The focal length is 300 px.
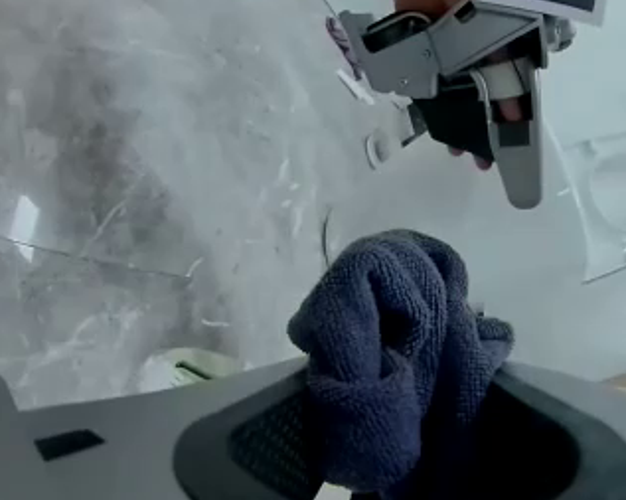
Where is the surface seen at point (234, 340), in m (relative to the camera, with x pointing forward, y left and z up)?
(0.407, 0.106, -0.119)

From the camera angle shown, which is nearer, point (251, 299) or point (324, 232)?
point (251, 299)

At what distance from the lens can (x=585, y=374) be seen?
685 mm

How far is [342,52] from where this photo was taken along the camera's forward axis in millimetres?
947

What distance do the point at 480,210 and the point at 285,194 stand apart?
0.35 metres

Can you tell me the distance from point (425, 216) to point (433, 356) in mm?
368

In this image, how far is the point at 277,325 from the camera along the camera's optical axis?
0.46 m

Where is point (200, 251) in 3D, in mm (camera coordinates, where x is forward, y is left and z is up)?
(411, 150, -4)

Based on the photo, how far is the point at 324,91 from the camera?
0.77 meters

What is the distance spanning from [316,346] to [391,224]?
0.40m

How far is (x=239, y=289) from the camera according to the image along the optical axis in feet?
1.44

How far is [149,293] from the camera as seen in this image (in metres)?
0.35

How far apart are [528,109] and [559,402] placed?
15.5 centimetres

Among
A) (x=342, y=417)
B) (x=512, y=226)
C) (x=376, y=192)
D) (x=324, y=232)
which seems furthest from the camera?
(x=324, y=232)

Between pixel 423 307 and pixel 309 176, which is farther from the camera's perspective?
pixel 309 176

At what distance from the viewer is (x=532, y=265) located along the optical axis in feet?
1.12

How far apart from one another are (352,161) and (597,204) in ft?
2.17

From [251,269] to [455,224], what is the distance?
1.002 ft

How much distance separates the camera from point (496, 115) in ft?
0.47

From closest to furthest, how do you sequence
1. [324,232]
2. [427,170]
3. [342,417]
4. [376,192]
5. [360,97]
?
[342,417] < [427,170] < [376,192] < [324,232] < [360,97]

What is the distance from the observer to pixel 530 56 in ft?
0.36

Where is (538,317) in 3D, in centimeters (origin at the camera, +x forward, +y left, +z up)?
(82.4, -74.2, -25.7)

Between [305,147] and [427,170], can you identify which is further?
[305,147]
